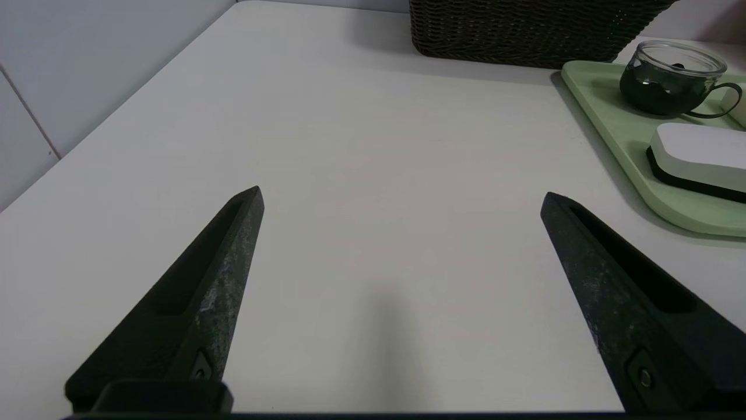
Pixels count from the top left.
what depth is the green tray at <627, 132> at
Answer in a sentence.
I'd estimate 347 mm.
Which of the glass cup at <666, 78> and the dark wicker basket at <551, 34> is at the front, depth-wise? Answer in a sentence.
The closer one is the glass cup.
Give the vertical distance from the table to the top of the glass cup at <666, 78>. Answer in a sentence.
Its top is 52 mm up.
